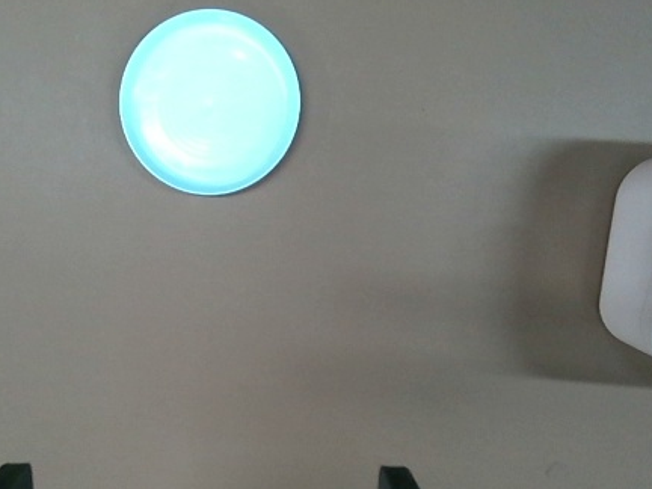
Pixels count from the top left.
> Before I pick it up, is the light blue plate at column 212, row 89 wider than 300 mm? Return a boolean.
False
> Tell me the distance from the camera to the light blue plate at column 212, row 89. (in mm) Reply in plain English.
Measured from the camera, the light blue plate at column 212, row 89 is 603 mm away.
